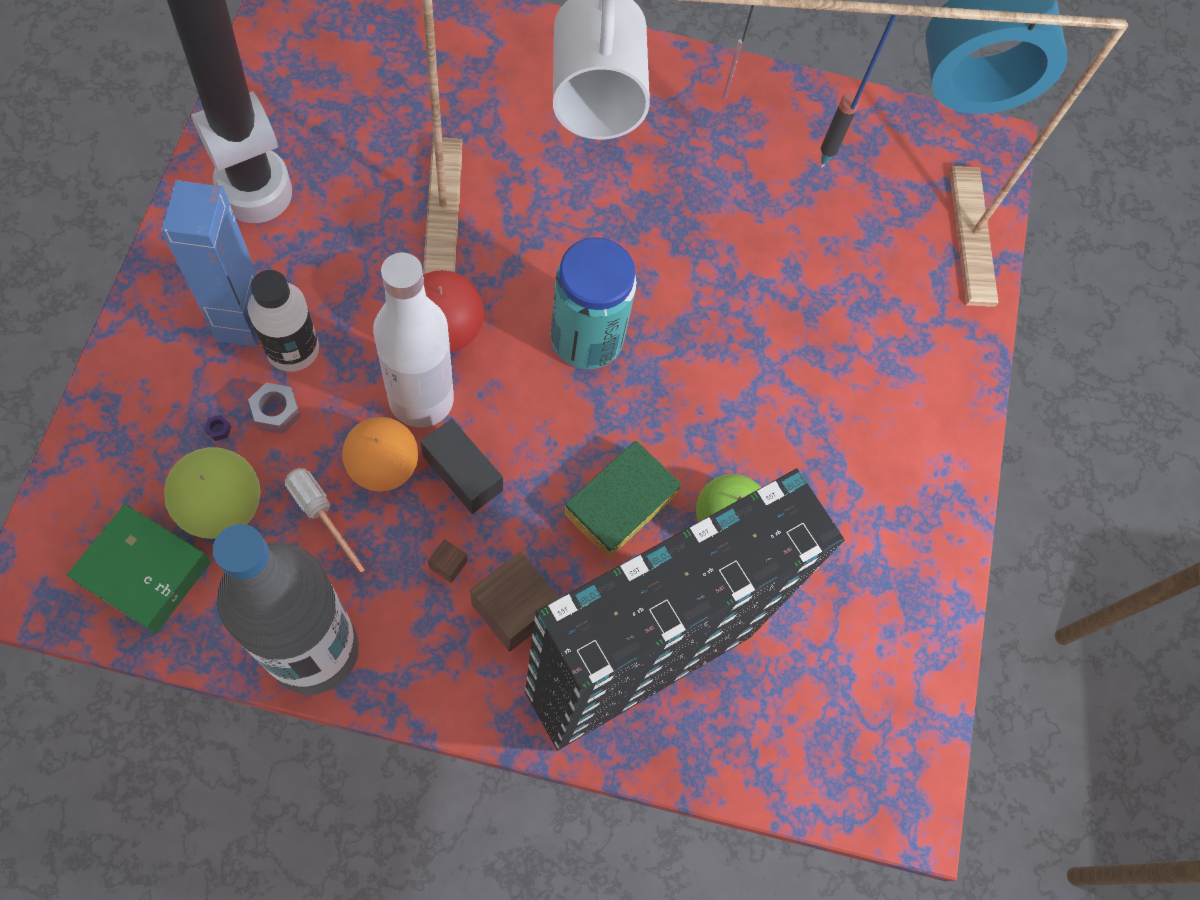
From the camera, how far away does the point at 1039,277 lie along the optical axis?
2188 mm

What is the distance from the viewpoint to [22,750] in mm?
1729

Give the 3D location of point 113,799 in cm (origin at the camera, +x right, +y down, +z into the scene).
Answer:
(-72.7, 52.2, 171.4)

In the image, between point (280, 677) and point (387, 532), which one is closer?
point (280, 677)

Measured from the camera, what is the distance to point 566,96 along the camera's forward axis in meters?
0.949

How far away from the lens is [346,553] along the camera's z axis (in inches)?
38.82

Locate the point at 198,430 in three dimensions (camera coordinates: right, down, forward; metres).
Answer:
(-0.361, -0.018, 1.031)

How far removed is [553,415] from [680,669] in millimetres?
281

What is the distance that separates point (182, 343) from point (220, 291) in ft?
0.383

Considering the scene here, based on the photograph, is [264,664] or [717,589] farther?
[264,664]

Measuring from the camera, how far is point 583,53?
892 millimetres

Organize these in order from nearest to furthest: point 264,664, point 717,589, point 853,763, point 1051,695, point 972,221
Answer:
1. point 717,589
2. point 264,664
3. point 853,763
4. point 972,221
5. point 1051,695

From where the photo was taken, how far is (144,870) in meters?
1.683

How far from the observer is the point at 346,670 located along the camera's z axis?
0.946m

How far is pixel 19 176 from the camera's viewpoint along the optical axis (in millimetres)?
2085

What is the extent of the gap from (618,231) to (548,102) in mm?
168

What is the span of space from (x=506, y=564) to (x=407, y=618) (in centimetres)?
10.5
